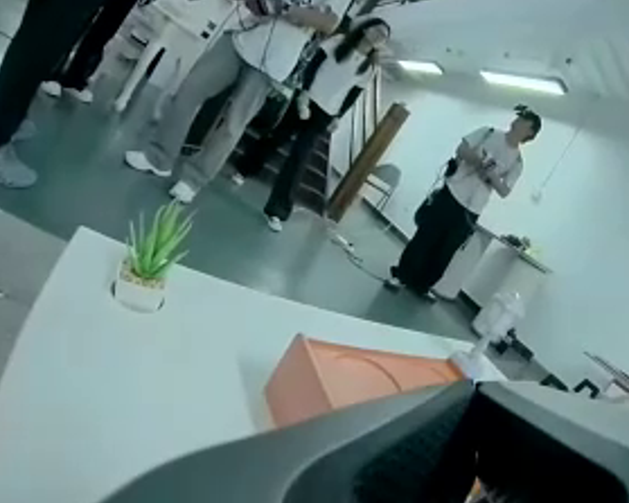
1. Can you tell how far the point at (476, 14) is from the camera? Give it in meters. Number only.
2.53
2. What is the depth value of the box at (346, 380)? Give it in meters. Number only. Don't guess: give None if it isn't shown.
0.33
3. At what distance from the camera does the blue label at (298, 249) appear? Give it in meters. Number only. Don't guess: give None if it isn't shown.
None
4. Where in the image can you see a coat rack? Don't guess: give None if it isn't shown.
None
